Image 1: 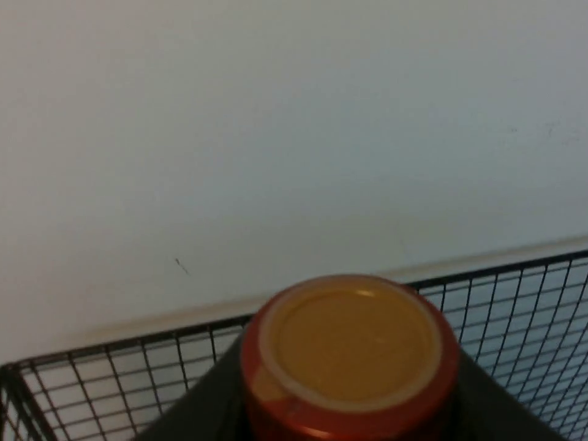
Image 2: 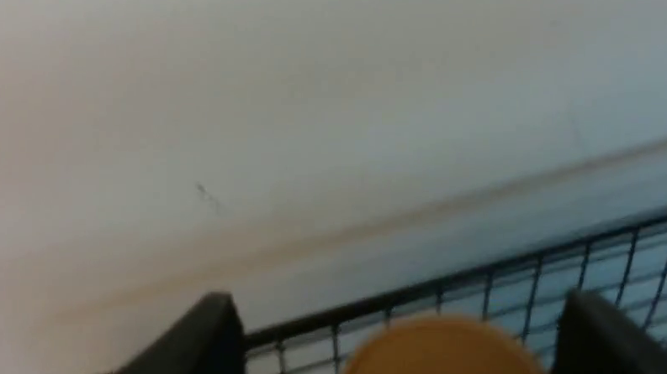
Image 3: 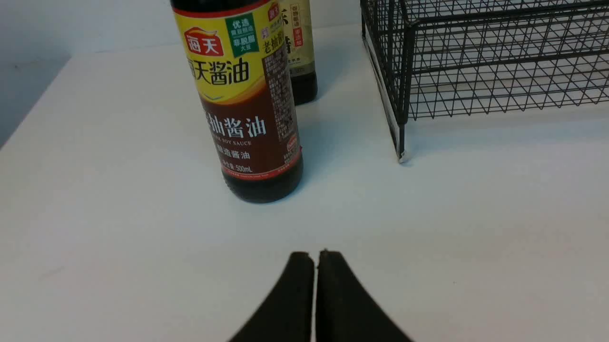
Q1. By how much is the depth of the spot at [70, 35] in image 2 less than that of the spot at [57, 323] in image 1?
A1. 11.2 cm

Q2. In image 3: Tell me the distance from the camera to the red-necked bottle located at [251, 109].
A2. 28.2 cm

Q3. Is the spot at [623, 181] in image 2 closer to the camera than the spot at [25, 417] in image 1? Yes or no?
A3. No

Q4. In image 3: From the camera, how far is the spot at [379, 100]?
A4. 43.3 cm

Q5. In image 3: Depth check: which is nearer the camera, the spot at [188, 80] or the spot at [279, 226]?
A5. The spot at [279, 226]

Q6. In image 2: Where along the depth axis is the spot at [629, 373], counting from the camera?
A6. 8.8 cm

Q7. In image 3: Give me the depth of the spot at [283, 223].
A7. 32.6 cm

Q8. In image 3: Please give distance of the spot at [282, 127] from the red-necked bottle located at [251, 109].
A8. 3.1 cm

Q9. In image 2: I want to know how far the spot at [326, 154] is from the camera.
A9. 21.2 cm

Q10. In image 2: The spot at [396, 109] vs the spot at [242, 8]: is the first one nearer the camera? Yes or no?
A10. No

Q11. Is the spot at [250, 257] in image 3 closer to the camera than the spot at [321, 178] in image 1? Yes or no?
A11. No

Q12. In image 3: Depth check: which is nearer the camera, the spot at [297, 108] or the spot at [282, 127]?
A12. The spot at [282, 127]

